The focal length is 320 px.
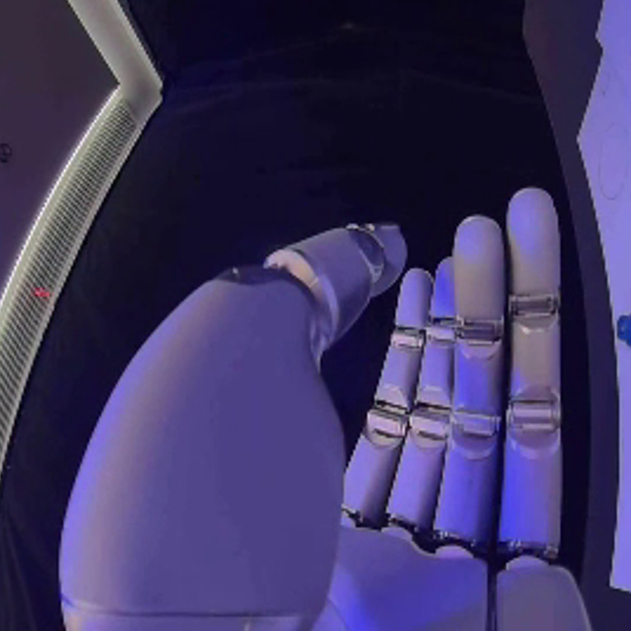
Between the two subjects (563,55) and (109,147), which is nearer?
(563,55)

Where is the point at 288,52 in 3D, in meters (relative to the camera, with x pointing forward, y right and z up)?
(1.202, -0.114, 0.890)

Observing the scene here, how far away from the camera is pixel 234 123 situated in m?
1.131

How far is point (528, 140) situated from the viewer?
809 mm

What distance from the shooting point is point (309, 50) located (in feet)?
3.837

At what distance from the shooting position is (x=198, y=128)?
46.67 inches

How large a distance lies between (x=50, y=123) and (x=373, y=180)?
1326mm

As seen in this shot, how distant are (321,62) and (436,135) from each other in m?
0.544

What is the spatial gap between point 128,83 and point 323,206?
3.886ft

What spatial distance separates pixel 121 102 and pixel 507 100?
5.294 feet

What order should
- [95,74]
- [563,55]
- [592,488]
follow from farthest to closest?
[95,74] → [563,55] → [592,488]

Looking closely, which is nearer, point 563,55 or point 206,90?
point 563,55

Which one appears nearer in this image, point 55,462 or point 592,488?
point 592,488

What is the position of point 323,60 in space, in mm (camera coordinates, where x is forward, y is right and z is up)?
(1123, 31, 802)

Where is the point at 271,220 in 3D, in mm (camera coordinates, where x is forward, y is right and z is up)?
(915, -125, 221)

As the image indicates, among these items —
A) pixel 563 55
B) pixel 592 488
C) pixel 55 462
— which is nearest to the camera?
pixel 592 488

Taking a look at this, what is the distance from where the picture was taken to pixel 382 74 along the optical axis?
1032 mm

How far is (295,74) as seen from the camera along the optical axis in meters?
1.132

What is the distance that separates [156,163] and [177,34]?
22.60 inches

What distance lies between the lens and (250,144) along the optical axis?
1061mm

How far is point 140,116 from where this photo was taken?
1.353 m

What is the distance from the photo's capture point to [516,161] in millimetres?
795

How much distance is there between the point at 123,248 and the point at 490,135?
4.157 ft
